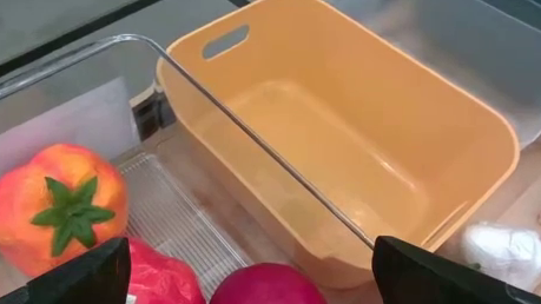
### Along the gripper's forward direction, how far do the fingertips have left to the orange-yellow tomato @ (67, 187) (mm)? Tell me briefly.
The approach depth from the fingertips to the orange-yellow tomato @ (67, 187) is about 99 mm.

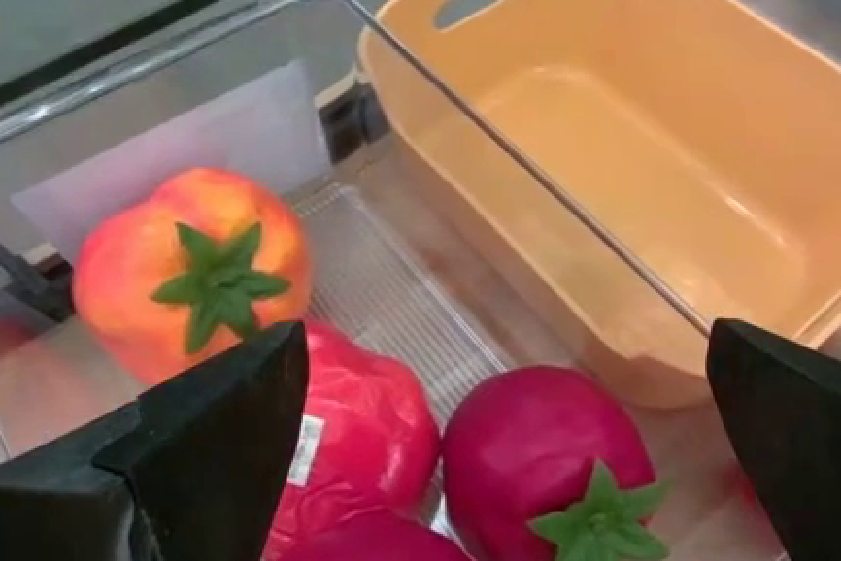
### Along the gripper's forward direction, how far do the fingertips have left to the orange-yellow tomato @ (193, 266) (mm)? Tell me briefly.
The approach depth from the fingertips to the orange-yellow tomato @ (193, 266) is about 92 mm.

